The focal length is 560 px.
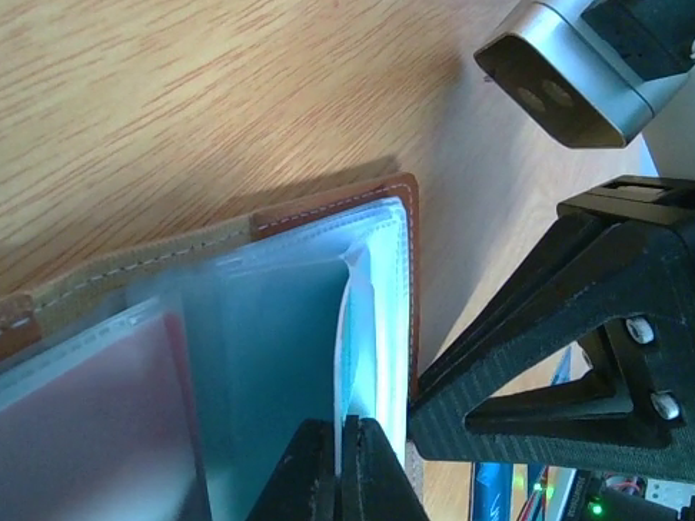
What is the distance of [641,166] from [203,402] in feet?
1.605

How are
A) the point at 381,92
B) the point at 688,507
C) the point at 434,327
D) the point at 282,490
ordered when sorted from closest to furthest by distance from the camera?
1. the point at 282,490
2. the point at 381,92
3. the point at 434,327
4. the point at 688,507

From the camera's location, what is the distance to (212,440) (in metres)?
0.095

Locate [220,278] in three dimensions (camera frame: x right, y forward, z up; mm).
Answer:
(-21, 93, -3)

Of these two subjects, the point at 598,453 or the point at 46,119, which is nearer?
the point at 46,119

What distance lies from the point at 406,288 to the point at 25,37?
3.70 inches

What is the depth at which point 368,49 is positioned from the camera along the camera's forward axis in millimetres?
125

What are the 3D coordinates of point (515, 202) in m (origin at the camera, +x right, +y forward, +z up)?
(0.067, 0.224, 0.023)

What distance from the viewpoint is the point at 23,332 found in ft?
0.230

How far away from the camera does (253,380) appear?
0.333 ft

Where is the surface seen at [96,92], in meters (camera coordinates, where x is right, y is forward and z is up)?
(-0.034, 0.074, 0.023)

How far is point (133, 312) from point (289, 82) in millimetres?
52

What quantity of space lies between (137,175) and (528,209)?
7.59 inches

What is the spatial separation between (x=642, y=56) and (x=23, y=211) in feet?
0.417

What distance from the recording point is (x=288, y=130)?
0.350 ft

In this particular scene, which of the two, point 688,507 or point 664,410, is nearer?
point 664,410

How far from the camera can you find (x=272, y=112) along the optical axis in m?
0.102

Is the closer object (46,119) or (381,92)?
(46,119)

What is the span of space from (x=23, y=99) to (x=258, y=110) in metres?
0.041

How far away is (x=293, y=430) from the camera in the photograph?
11.1cm

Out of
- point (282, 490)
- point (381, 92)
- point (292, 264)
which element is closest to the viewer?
point (282, 490)

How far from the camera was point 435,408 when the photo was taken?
0.147 meters

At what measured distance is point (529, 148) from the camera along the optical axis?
0.756ft
